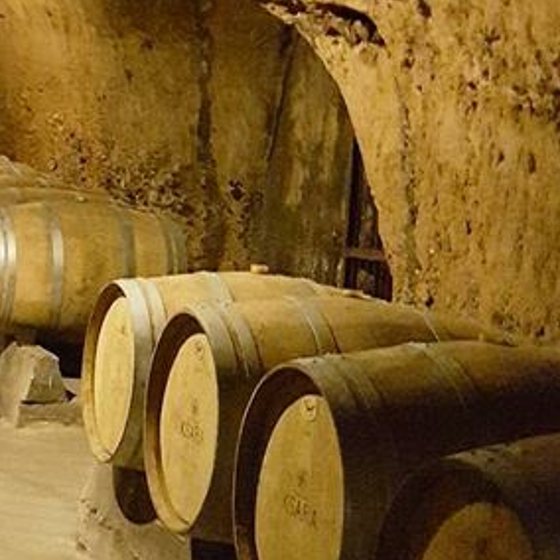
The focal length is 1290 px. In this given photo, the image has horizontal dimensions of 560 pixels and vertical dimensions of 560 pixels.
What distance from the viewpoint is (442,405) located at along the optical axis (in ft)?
9.45

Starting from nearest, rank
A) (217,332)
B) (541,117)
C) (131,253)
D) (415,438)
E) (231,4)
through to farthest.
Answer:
(415,438) → (217,332) → (541,117) → (131,253) → (231,4)

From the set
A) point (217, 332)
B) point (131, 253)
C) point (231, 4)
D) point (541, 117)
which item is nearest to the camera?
point (217, 332)

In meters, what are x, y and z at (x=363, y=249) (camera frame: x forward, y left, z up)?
(6.83, -0.43, 0.16)

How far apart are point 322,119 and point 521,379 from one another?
4156 millimetres

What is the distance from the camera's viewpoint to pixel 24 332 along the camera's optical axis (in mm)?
6382

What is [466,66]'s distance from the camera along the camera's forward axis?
14.7 feet

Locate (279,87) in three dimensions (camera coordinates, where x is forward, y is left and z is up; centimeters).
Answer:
(730, 1, 107)

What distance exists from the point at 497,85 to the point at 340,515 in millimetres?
2004

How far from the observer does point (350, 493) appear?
2.71m

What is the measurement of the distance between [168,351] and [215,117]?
160 inches

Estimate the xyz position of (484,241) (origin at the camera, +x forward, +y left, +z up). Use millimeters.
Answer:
(4470, -686, 127)

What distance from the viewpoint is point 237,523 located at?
3.08 meters

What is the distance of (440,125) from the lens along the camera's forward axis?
15.5ft

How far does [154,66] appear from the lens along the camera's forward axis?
7.90 metres

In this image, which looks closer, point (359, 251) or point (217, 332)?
point (217, 332)

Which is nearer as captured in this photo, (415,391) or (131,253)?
(415,391)

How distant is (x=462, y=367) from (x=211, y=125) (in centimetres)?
482

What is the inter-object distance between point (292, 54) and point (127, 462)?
145 inches

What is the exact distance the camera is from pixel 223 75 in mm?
7529

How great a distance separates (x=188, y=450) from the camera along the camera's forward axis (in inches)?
139

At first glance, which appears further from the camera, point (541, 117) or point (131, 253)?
point (131, 253)

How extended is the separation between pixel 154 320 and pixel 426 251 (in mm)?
1306
